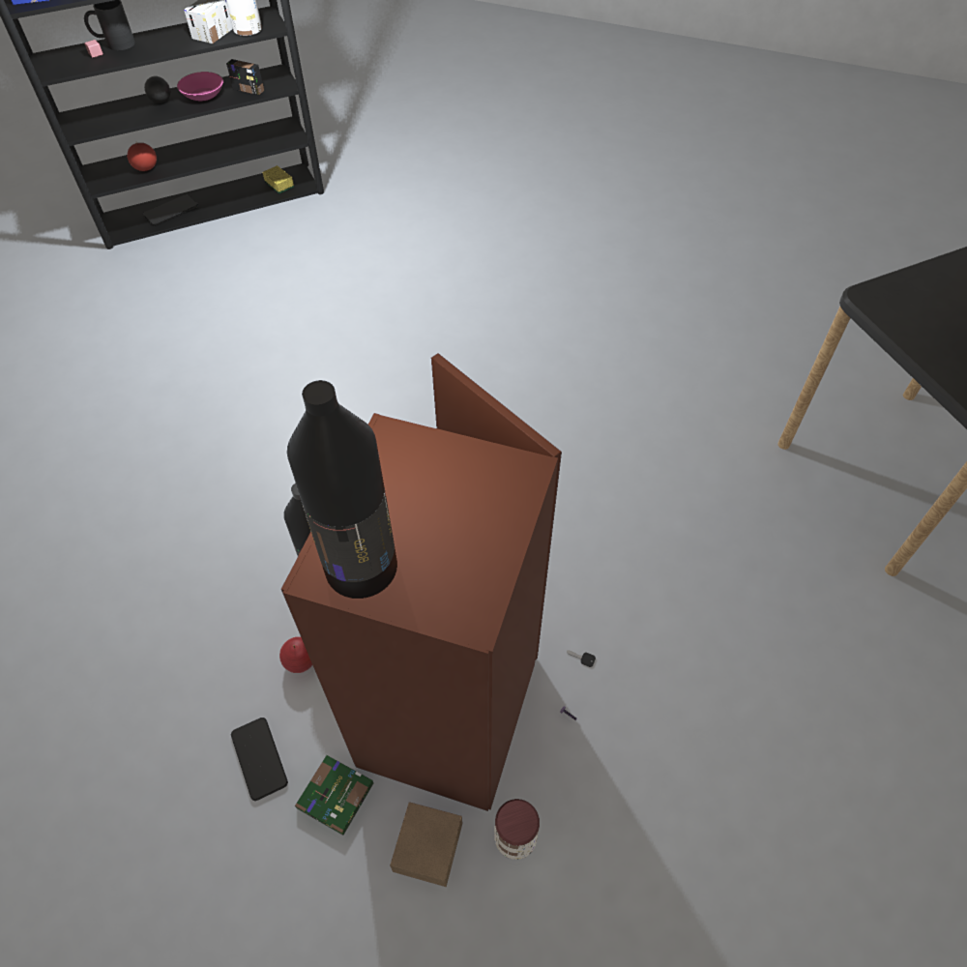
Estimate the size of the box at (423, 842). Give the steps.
Actual size ≈ 9.8 cm
Opposite edges: (398, 836), (454, 851)
Apparent size = sqrt((454 - 398)^2 + (851 - 836)^2) = 58 px
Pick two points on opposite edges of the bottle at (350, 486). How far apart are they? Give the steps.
Actual size ≈ 8.3 cm
Opposite edges: (302, 500), (382, 477)
Apparent size = sqrt((382 - 302)^2 + (500 - 477)^2) = 83 px
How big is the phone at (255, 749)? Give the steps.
Actual size ≈ 13.9 cm
Opposite edges: (247, 724), (270, 793)
Apparent size = sqrt((270 - 247)^2 + (793 - 724)^2) = 73 px
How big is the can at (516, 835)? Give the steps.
Actual size ≈ 10.5 cm
Opposite edges: (515, 859), (518, 799)
Apparent size = sqrt((518 - 515)^2 + (859 - 799)^2) = 60 px
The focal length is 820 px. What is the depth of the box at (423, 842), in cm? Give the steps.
Depth = focal length * actual size / apparent size = 820 * 9.8 / 58 = 138.6 cm
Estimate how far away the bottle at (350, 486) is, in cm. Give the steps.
Depth = focal length * actual size / apparent size = 820 * 8.3 / 83 = 82.0 cm
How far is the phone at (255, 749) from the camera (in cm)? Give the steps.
Depth = focal length * actual size / apparent size = 820 * 13.9 / 73 = 156.1 cm
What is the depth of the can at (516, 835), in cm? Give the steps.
Depth = focal length * actual size / apparent size = 820 * 10.5 / 60 = 143.5 cm
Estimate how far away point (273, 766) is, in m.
1.506
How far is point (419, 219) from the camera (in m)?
2.482
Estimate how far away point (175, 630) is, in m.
1.677
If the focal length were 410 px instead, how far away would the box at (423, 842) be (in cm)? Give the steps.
Depth = focal length * actual size / apparent size = 410 * 9.8 / 58 = 69.3 cm
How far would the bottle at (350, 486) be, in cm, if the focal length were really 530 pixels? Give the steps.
Depth = focal length * actual size / apparent size = 530 * 8.3 / 83 = 53.0 cm
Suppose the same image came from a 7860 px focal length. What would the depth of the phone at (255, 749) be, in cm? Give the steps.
Depth = focal length * actual size / apparent size = 7860 * 13.9 / 73 = 1496.6 cm
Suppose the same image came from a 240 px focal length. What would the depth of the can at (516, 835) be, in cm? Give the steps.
Depth = focal length * actual size / apparent size = 240 * 10.5 / 60 = 42.0 cm
